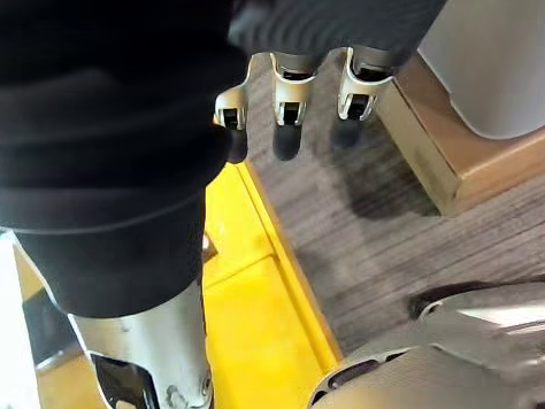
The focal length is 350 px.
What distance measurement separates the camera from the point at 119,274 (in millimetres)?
58

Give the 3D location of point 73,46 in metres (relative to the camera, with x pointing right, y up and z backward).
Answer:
(-0.025, 0.020, -0.043)

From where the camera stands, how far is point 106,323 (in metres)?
0.061

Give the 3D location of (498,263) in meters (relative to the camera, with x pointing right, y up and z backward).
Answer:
(0.328, -0.089, -0.543)

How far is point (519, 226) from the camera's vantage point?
0.547 m

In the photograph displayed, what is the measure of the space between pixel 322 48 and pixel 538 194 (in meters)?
0.596

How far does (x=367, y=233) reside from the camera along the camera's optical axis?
2.029 feet

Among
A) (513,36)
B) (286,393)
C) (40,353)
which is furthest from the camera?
(40,353)

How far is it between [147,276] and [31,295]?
652mm

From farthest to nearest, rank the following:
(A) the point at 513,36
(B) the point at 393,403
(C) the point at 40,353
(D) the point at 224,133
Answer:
(C) the point at 40,353, (A) the point at 513,36, (B) the point at 393,403, (D) the point at 224,133

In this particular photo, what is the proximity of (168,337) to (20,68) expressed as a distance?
53 millimetres

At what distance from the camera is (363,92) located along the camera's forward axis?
15.7cm

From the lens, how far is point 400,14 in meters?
0.082

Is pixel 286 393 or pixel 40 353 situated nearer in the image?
pixel 286 393

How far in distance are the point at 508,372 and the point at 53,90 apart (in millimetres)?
123

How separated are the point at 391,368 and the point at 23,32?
0.413 ft

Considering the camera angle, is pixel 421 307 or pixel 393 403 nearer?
pixel 393 403

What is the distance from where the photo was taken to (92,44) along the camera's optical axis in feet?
0.144

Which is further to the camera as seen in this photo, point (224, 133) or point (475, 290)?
point (475, 290)

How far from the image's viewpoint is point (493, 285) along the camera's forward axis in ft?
1.763

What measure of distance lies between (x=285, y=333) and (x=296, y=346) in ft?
0.060

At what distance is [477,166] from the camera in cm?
39.6

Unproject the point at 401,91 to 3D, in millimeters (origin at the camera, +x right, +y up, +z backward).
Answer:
(153, 134, -452)
